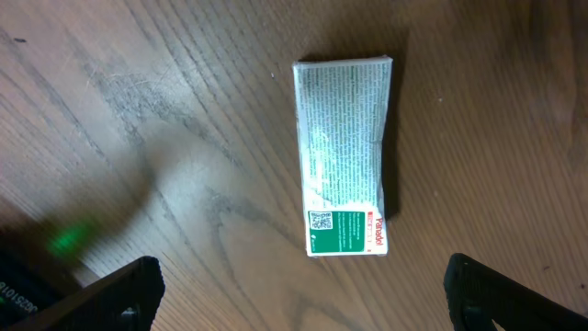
How far in front of the end effector tip, along its axis, is the medicine box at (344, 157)? It's 7.5 centimeters.
how far left right up down to get on the medicine box 2.7 centimeters to the right and 0.6 centimeters up, roughly.
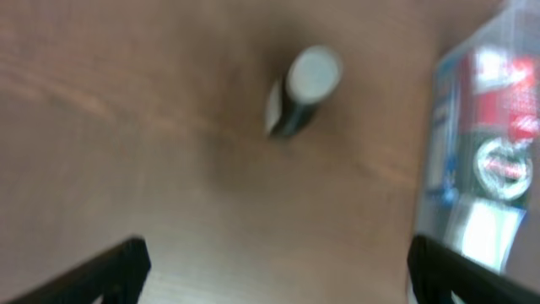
How far in front of the end effector tip, along its axis, is the container at (484, 160)? It's 15.7 centimeters.
